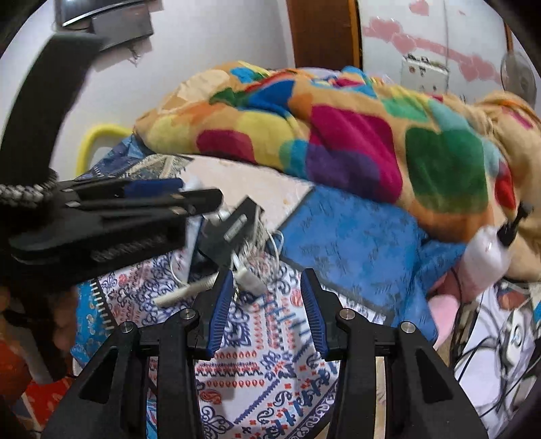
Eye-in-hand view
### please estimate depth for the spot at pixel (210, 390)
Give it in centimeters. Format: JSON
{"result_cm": 11.9}

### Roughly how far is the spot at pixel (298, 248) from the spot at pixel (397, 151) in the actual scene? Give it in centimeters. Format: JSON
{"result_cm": 20.7}

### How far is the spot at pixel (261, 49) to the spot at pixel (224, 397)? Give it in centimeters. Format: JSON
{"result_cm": 253.6}

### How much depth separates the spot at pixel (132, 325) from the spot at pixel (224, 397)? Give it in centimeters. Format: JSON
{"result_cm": 4.9}

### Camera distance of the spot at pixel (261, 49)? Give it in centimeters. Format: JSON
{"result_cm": 166.4}

